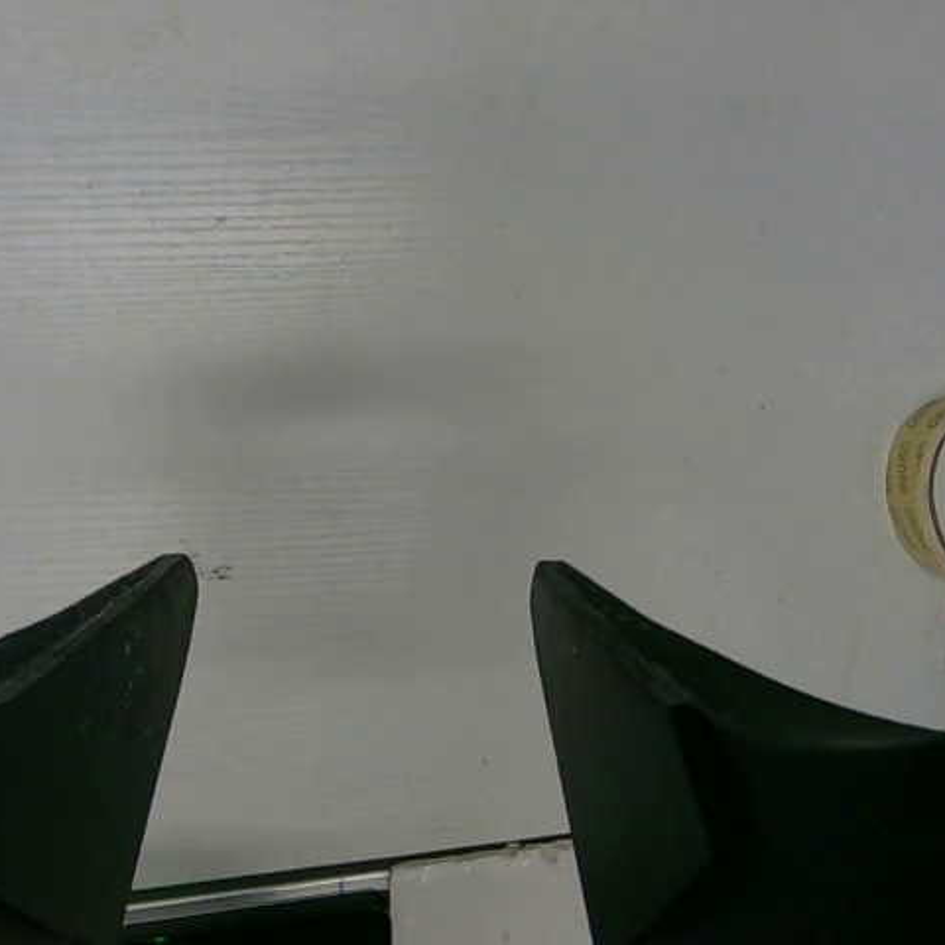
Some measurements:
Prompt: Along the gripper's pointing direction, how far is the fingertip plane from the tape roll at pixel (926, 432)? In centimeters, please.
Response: 14.5 centimeters

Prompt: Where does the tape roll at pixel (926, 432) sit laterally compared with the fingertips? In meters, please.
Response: right: 0.235 meters

